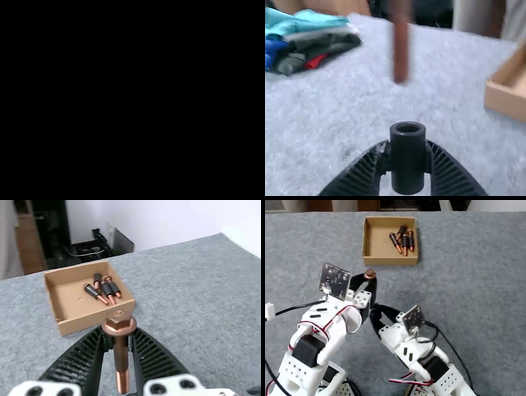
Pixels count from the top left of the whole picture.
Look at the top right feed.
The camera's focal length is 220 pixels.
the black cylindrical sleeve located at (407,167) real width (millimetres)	19
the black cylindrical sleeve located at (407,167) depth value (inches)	4.4
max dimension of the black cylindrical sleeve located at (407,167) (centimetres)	3.9
